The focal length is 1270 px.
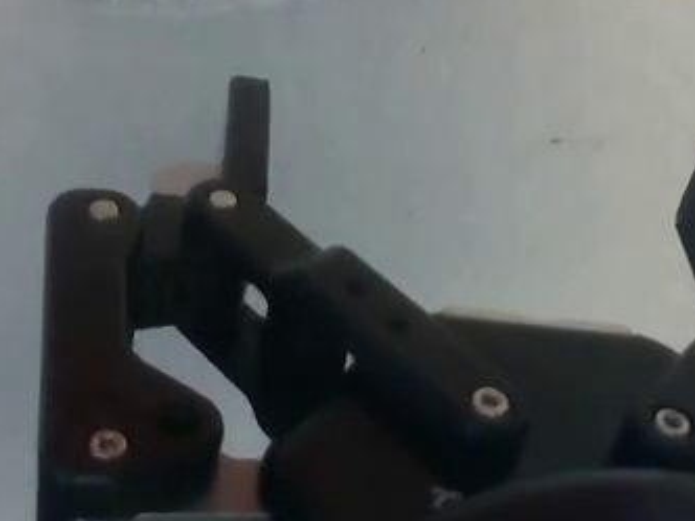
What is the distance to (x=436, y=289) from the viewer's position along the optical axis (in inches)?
18.29

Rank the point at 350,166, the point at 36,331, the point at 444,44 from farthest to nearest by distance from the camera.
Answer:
1. the point at 36,331
2. the point at 350,166
3. the point at 444,44

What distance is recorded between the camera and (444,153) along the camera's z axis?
42.1cm

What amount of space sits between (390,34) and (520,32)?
0.129 ft

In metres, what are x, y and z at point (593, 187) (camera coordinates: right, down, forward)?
(0.083, -0.025, 0.435)

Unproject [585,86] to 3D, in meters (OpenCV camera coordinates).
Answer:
(0.075, -0.055, 0.405)

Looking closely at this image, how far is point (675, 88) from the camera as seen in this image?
1.338 ft

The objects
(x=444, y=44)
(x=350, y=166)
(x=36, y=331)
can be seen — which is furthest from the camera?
(x=36, y=331)

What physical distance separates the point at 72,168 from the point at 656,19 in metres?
0.190

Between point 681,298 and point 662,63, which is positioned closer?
point 662,63

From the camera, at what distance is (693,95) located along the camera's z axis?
1.345 feet

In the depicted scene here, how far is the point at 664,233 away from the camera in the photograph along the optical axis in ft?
1.482

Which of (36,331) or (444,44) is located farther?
(36,331)

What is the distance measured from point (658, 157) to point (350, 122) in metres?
0.104

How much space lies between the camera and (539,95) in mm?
407

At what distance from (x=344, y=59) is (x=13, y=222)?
128mm

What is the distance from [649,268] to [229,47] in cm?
17.7

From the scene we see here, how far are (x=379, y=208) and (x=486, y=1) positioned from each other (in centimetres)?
8.6

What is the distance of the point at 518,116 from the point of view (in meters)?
0.412

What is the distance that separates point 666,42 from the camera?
1.298 ft

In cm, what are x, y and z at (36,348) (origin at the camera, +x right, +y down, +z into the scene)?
(-11.7, 3.3, 47.7)

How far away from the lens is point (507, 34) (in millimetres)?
390
